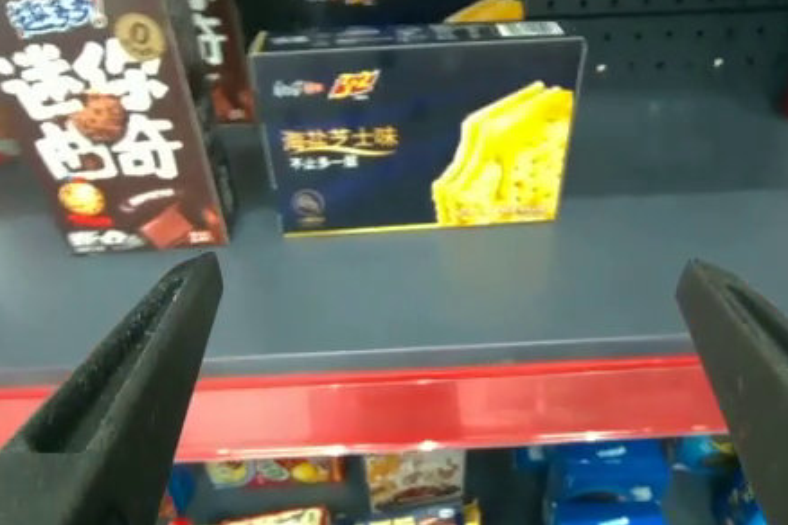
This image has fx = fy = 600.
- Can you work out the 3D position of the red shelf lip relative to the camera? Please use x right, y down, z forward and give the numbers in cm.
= (3.5, 4.5, 27.1)
